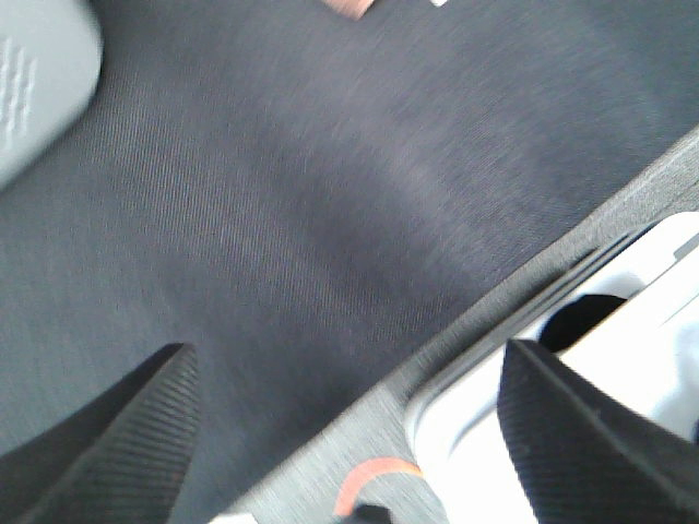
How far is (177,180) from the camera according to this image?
1.016 feet

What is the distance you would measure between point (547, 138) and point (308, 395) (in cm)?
20.0

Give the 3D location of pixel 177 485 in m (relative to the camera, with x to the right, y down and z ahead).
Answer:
(-0.033, 0.049, 0.107)

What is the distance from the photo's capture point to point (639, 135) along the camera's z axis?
1.038 feet

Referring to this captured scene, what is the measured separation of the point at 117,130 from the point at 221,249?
0.09 metres

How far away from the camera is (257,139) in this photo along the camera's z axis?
1.028ft

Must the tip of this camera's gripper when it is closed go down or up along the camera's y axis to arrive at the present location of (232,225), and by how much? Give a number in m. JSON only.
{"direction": "up", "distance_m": 0.039}

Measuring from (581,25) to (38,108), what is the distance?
0.31 meters

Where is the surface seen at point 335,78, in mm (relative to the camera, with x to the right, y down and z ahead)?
(-7, -94, 318)

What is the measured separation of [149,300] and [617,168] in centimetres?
27.7

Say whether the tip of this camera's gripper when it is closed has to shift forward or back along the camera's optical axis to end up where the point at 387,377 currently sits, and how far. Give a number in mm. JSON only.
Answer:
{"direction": "forward", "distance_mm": 176}

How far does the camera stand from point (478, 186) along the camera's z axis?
31.1cm

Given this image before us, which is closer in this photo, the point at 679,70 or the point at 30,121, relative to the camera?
the point at 30,121

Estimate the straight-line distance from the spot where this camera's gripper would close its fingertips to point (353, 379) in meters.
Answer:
0.18

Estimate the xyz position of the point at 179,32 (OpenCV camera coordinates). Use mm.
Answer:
(-99, -122, 321)

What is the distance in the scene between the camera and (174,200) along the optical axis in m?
0.31

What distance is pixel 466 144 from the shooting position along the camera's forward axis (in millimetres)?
314

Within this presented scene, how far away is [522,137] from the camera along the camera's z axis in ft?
1.03

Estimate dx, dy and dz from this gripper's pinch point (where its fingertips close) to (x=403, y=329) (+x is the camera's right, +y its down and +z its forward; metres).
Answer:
(0.031, 0.019, 0.179)

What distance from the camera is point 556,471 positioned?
0.10 metres

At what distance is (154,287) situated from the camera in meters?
0.30

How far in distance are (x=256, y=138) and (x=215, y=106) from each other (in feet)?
0.10

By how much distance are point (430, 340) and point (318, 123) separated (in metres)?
0.14
